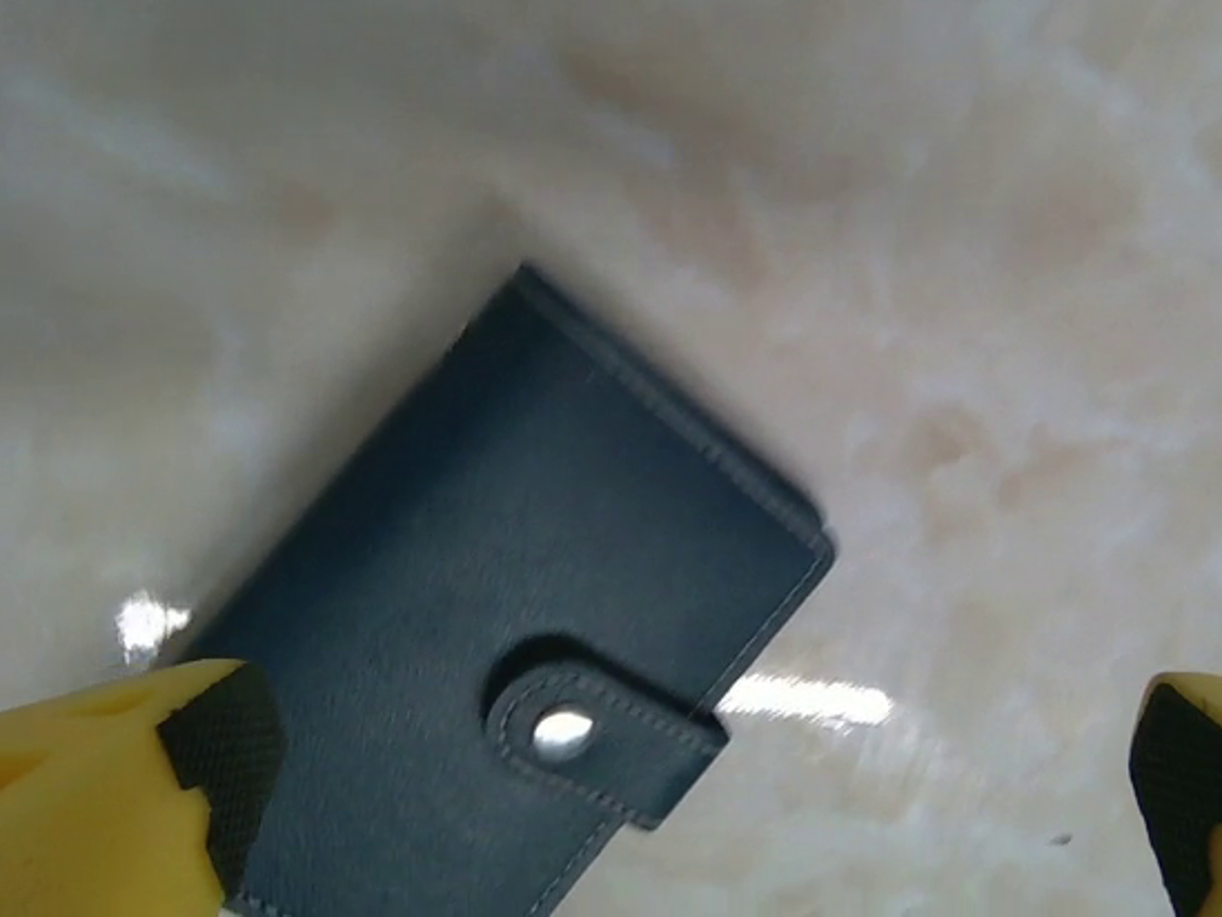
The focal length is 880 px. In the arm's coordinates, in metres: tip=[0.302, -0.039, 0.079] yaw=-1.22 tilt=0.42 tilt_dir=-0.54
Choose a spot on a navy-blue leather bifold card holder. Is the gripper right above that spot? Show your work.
Navy-blue leather bifold card holder: pixel (499, 628)
Spot straight below the gripper: (599, 546)
Gap right in the image ≈ -0.016 m
Gap up in the image ≈ -0.012 m
Image right, in the arm's axes = (cos(yaw), sin(yaw)) = (cos(-1.22), sin(-1.22)) = (0.344, -0.939)
Image up, in the arm's axes = (-sin(yaw), cos(yaw)) = (0.939, 0.344)
Move = gap right × image right + gap up × image up = -0.016 × (0.344, -0.939) + (-0.012) × (0.939, 0.344) = (-0.017, 0.011) m
New position = tip + move = (0.302, -0.039) + (-0.017, 0.011) = (0.285, -0.028) m
Length of the move = √((-0.017)² + 0.011²) = 0.02025 m
Lined up (within 0.02 m)? 0.02025 ≥ 0.02, so no
